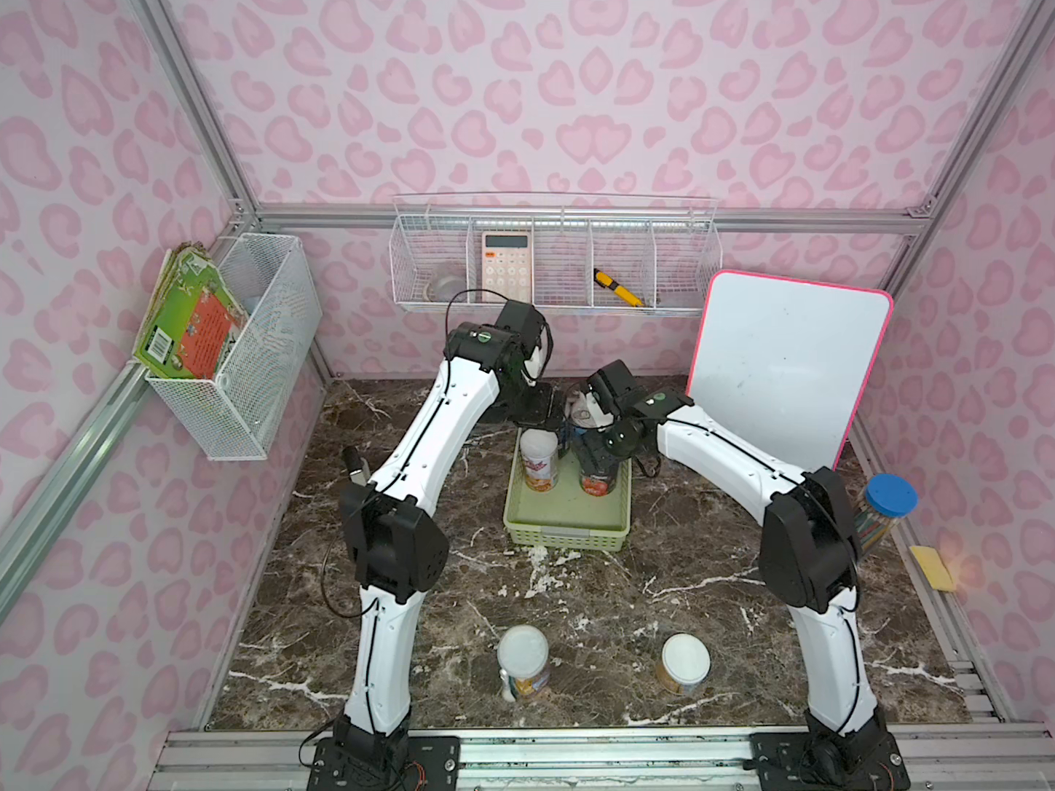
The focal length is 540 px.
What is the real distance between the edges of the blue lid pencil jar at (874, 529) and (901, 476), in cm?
8.8
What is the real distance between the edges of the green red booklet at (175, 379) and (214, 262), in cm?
17.5
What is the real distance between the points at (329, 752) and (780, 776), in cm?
61.8
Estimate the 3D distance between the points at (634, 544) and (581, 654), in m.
0.211
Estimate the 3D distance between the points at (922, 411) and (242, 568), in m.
1.289
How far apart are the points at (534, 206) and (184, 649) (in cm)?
90.8
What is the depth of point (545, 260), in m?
1.023
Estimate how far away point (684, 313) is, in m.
0.970
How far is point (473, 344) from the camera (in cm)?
63.5
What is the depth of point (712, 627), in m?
0.874
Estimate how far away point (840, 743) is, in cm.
64.0
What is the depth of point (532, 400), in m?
0.795
